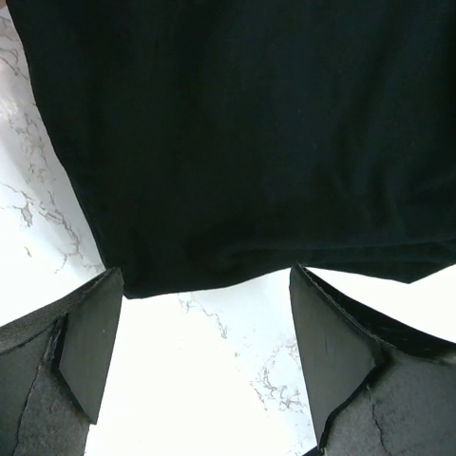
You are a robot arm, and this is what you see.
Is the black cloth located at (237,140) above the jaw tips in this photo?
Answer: yes
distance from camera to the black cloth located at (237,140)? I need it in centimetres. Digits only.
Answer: 21.7
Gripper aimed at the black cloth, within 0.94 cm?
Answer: no
